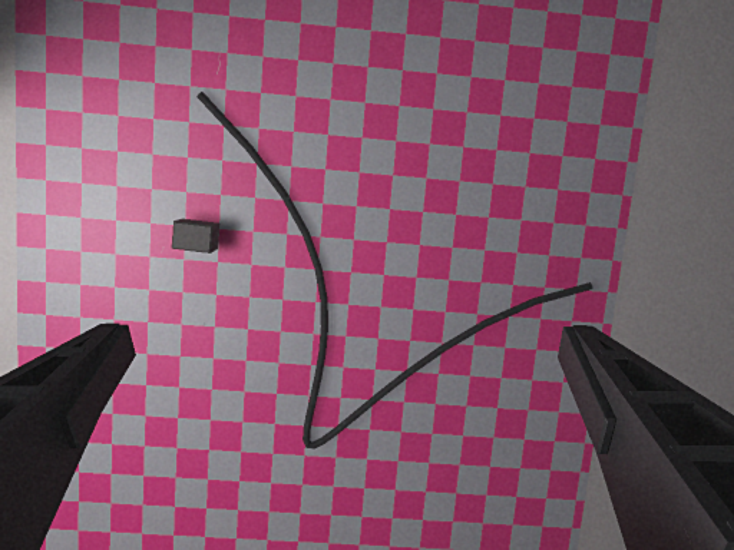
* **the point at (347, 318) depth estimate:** 0.45 m
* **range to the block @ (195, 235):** 0.41 m
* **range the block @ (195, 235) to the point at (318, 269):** 0.09 m
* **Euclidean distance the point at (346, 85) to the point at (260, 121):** 0.07 m
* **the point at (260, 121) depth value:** 0.42 m
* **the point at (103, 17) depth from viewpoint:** 0.41 m
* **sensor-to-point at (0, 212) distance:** 0.43 m
